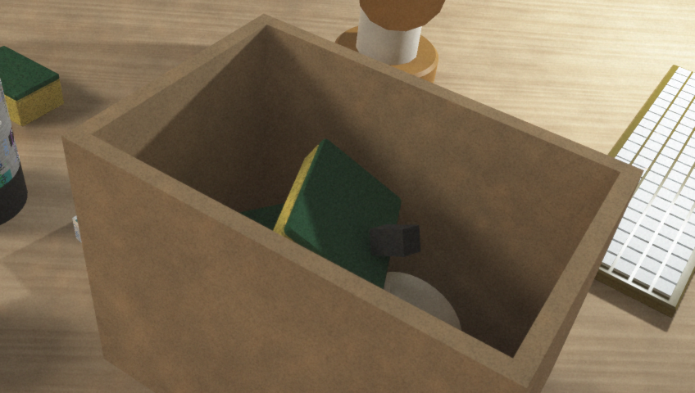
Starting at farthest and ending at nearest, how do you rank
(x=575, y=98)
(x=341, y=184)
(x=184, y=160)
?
(x=575, y=98) → (x=184, y=160) → (x=341, y=184)

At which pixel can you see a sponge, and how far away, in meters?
[28,87], 0.790 meters

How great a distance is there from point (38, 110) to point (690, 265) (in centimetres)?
67.7

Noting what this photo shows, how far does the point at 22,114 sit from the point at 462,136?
0.495m

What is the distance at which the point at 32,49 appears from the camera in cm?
91.4

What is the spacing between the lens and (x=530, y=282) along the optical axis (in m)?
0.571

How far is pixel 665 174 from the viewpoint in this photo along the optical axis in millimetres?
821

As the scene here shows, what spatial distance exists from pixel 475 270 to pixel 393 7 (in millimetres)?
358

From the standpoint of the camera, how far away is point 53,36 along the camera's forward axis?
940mm

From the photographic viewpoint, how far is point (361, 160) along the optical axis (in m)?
0.598

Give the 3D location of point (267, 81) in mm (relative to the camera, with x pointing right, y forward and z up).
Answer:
(-64, 608, 92)

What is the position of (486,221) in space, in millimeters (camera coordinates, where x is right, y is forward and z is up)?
(102, 562, -18)

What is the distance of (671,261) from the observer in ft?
2.363

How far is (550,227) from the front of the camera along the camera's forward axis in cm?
53.4

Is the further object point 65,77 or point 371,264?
point 65,77

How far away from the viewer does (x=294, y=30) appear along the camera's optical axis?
0.572 meters

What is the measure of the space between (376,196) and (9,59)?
19.79 inches

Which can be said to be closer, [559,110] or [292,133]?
[292,133]
